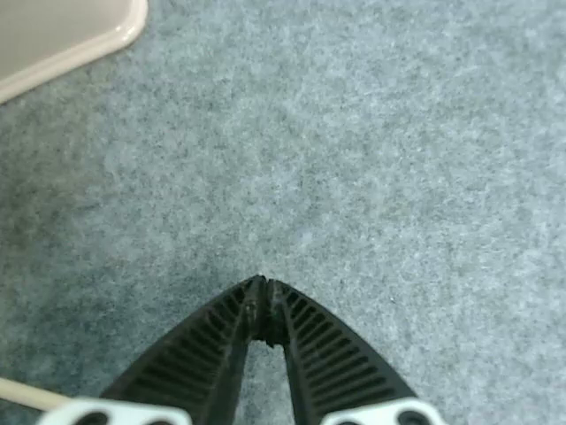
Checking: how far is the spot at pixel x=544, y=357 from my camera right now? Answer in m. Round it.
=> 0.13
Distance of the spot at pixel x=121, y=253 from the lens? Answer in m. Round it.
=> 0.14
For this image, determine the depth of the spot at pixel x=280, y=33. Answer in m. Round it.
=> 0.16
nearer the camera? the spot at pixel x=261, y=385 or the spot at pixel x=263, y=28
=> spot at pixel x=261, y=385
